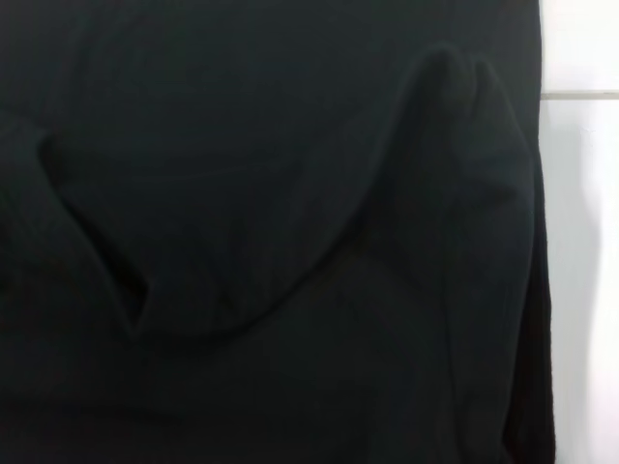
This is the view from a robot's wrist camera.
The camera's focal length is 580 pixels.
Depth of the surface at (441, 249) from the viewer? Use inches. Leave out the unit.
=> 9.9
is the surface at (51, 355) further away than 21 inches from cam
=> No
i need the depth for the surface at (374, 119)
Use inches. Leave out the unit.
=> 11.7
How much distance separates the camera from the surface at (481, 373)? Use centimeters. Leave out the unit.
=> 21.9
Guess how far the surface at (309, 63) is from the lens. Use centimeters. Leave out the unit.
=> 33.2
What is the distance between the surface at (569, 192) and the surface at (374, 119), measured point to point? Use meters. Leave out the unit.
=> 0.099
